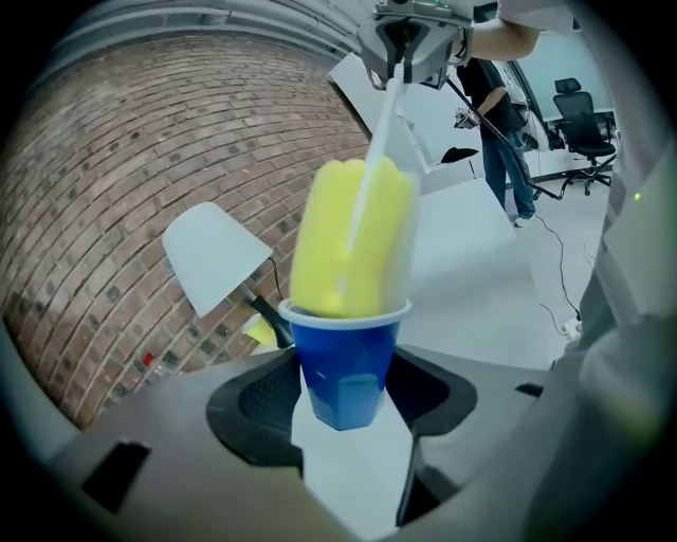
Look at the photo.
Query: Tell me how far into the scene point (254, 323) sits, measured from the camera. Round it.
Result: 40 centimetres
Query: Tell me how far into the scene the blue cup at (345, 355) sits, measured from the camera. Round it.
Result: 6 centimetres
Query: Tell me how far into the scene point (362, 142) sits, measured from the camera. Round it.
Result: 105 centimetres
Query: Tell me how far into the scene point (306, 190) sits, measured from the camera. Round it.
Result: 65 centimetres
Query: Tell me how far into the scene point (264, 186) sits, measured from the camera. Round it.
Result: 52 centimetres
